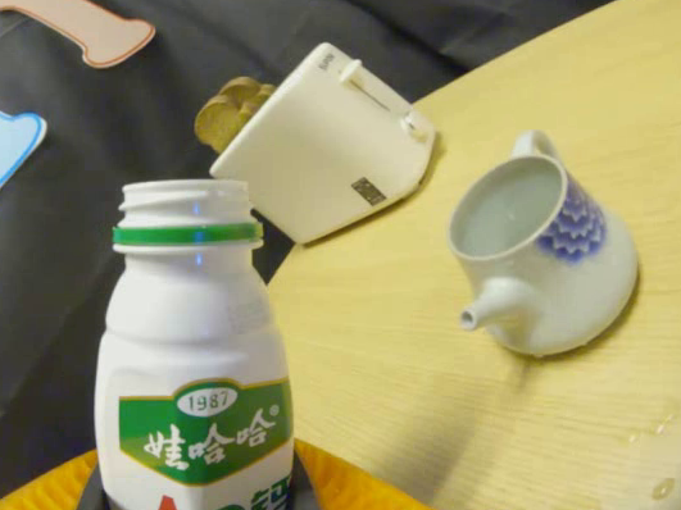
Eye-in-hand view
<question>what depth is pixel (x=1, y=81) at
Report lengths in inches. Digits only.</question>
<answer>14.7</answer>
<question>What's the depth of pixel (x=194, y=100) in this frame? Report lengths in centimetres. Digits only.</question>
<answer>52.5</answer>
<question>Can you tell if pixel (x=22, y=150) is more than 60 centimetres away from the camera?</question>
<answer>no</answer>
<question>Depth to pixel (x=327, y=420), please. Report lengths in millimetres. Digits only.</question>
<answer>268</answer>
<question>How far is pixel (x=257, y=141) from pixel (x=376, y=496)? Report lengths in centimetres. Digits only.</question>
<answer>38.5</answer>
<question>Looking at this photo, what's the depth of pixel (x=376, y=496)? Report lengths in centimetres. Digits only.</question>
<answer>10.0</answer>
